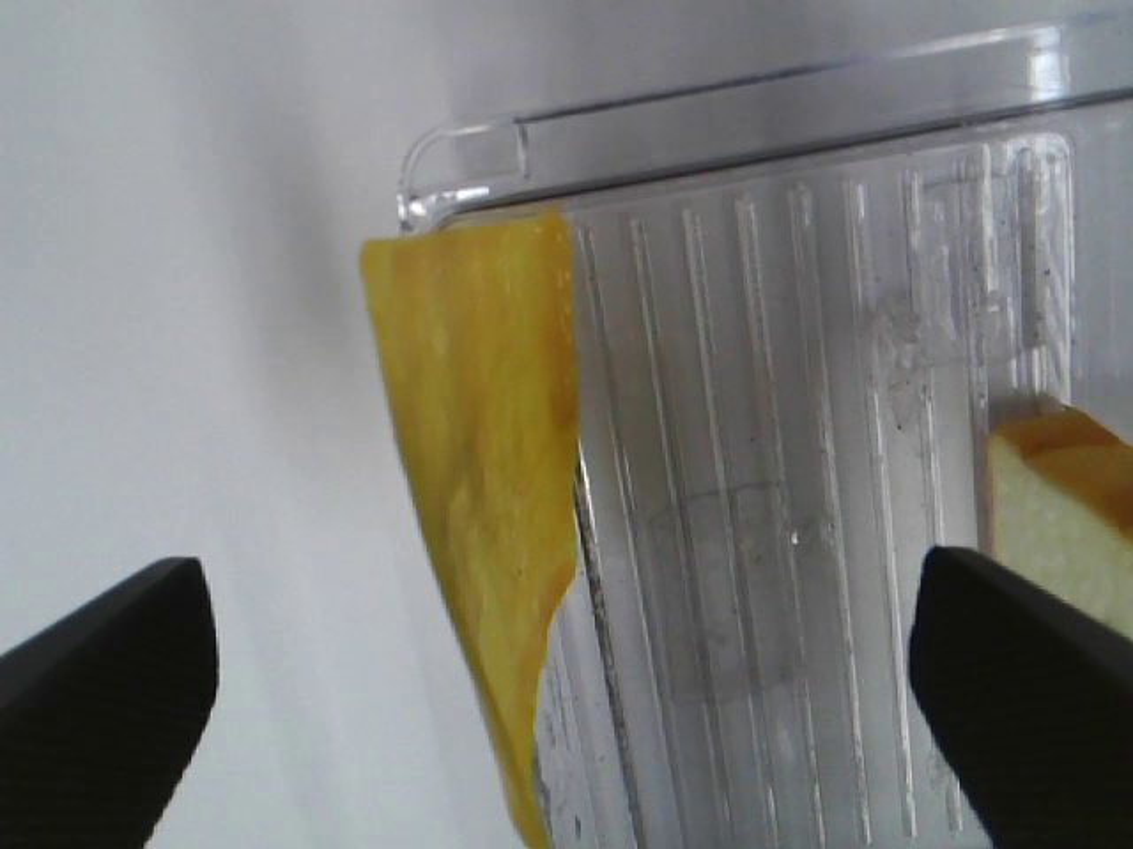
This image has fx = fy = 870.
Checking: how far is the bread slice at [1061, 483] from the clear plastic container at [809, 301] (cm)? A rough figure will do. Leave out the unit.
6

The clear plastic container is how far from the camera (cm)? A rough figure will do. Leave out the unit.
19

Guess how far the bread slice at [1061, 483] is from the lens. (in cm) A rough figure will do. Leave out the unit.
17

